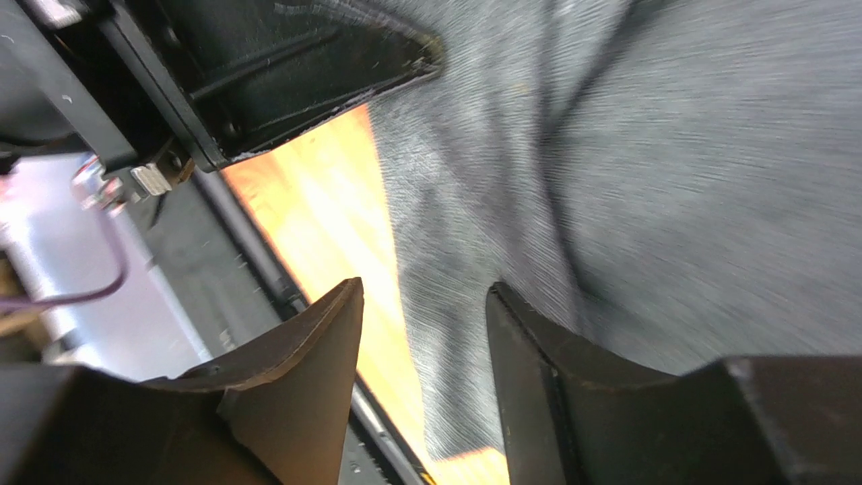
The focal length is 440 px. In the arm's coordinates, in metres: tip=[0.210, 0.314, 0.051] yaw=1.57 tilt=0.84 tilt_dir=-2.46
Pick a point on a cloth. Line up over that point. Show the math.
Cloth: at (621, 167)
Going straight down, the gripper lands at: (479, 261)
Error right in the picture ≈ 0.052 m
Error up in the picture ≈ 0.042 m
Picture right, in the arm's axes = (cos(yaw), sin(yaw)) = (cos(1.57), sin(1.57)) = (0.001, 1.000)
Picture up, in the arm's axes = (-sin(yaw), cos(yaw)) = (-1.000, 0.001)
Move = error right * picture right + error up * picture up = 0.052 * (0.001, 1.000) + 0.042 * (-1.000, 0.001) = (-0.042, 0.052) m
Target = tip + move = (0.210, 0.314) + (-0.042, 0.052) = (0.168, 0.366) m
Length of the move = sqrt((-0.042)^2 + 0.052^2) = 0.067 m
Lined up before the move (within 0.02 m)? 0.067 >= 0.02, so no
